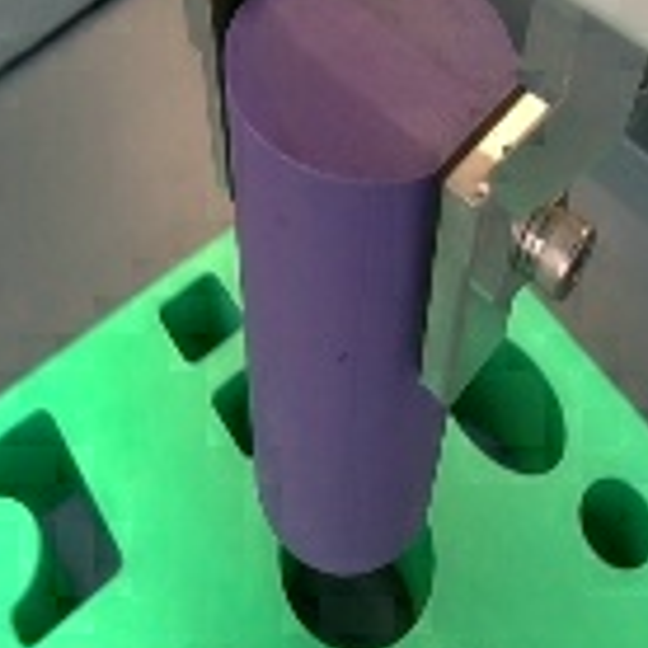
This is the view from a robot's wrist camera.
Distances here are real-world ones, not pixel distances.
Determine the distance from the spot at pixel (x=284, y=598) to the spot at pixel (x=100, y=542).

The vector from the spot at pixel (x=284, y=598) to the spot at pixel (x=100, y=542) has a length of 97 millimeters.

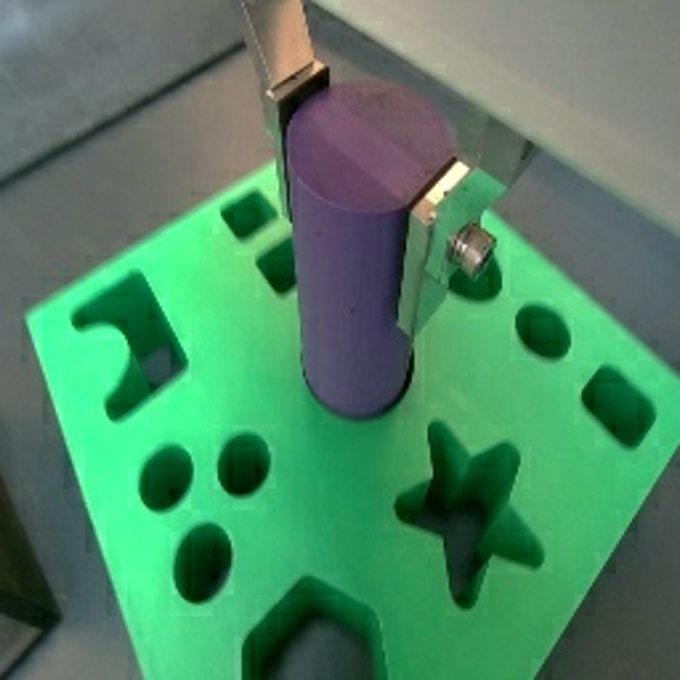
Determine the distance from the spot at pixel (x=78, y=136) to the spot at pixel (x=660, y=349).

The vector from the spot at pixel (x=78, y=136) to the spot at pixel (x=660, y=349) has a length of 467 millimeters.

